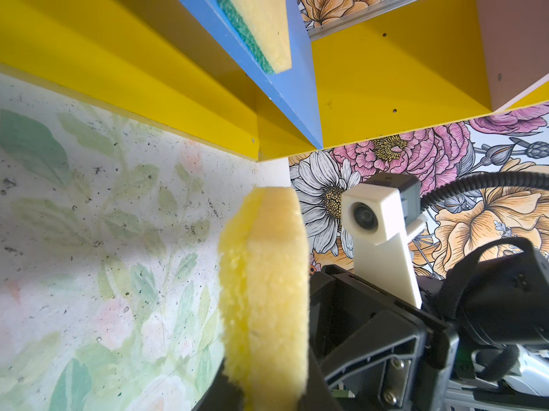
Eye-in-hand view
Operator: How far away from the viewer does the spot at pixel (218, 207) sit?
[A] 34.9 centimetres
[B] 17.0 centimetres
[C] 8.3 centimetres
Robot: A
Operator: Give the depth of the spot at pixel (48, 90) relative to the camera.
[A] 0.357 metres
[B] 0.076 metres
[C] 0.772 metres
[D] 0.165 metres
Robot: D
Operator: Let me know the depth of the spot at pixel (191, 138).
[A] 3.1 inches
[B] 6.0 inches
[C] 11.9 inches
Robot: C
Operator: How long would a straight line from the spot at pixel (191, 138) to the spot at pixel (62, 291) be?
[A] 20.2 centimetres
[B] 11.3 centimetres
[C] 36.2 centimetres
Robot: A
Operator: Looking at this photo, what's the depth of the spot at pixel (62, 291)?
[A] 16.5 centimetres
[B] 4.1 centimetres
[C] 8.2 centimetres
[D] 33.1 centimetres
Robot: A
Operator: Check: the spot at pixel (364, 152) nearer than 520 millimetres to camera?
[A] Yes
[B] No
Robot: B
